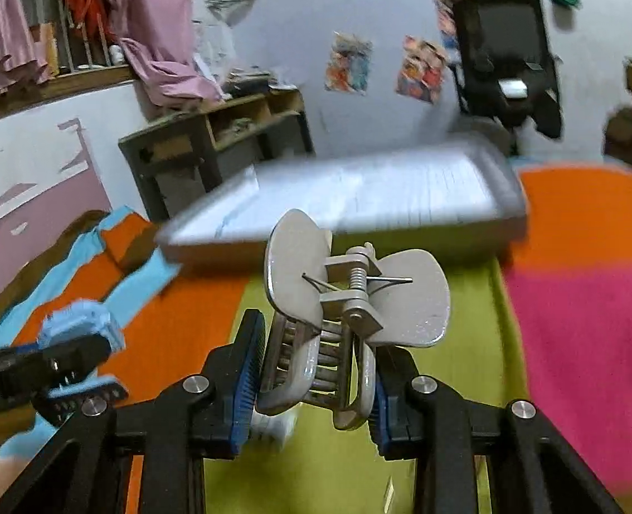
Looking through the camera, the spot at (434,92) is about 1799 mm away.
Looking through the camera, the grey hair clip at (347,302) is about 87 mm away.
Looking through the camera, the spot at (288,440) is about 191 mm away.
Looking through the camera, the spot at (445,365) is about 202 mm away.
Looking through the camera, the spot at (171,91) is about 1110 mm away.
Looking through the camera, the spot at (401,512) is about 152 mm away.
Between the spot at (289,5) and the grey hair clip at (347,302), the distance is 2247 mm.
